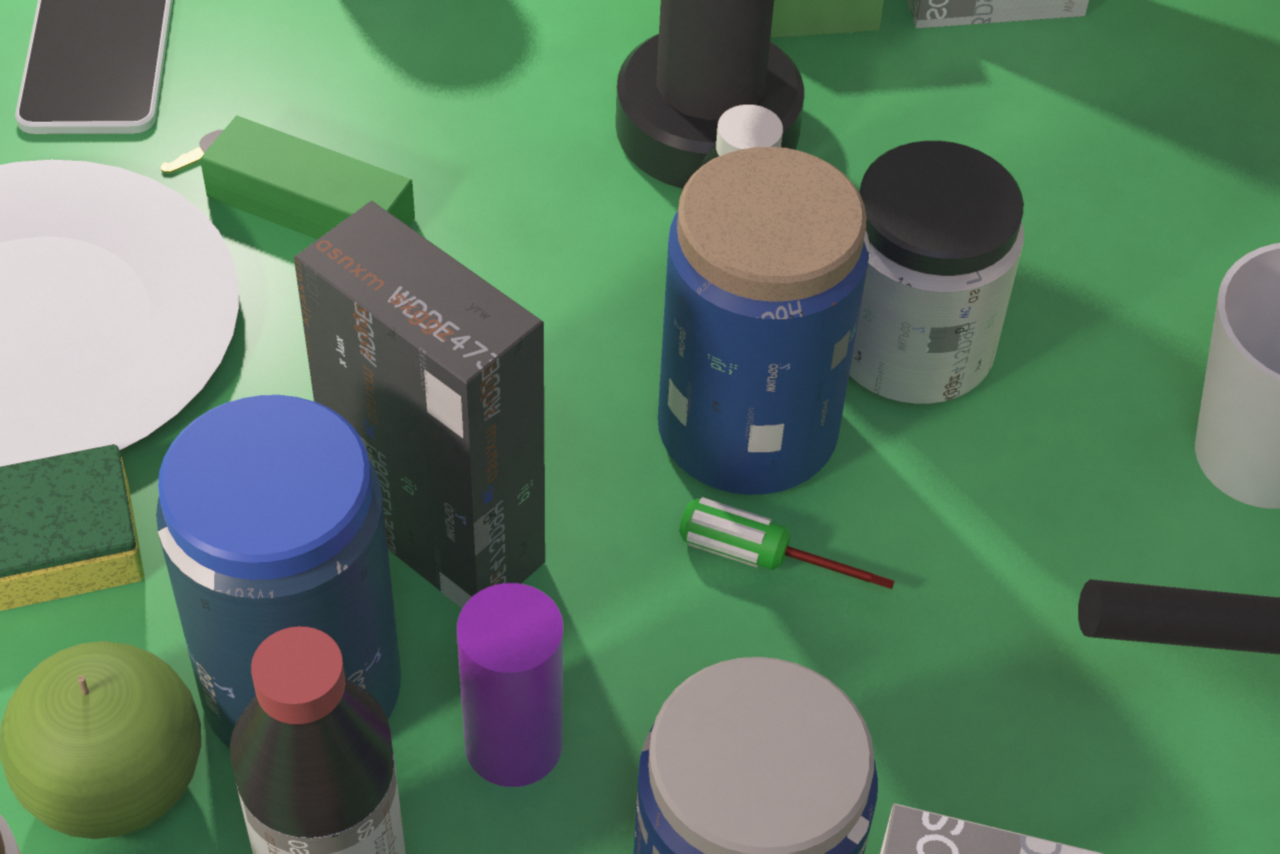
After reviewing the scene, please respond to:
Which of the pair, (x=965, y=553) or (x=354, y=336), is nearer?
(x=354, y=336)

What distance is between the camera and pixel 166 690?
830mm

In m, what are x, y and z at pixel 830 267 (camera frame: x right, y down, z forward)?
(0.077, -0.064, 0.863)

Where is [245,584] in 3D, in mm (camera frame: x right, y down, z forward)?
(-142, 57, 772)

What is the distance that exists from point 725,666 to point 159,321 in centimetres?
36.4

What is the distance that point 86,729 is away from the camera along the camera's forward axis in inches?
31.83

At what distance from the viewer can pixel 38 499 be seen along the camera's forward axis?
0.921 m

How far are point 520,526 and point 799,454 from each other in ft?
0.435

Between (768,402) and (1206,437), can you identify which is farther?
(1206,437)

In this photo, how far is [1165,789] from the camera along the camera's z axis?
88.5 centimetres

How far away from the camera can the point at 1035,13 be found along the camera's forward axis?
1174mm

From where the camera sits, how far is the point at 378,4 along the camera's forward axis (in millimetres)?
1169

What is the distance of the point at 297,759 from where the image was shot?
2.373 ft

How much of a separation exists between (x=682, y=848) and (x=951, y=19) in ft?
1.850

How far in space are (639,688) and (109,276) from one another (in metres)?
0.341

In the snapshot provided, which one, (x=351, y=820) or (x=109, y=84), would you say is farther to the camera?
(x=109, y=84)

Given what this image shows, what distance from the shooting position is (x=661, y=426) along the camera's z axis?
97.7 cm
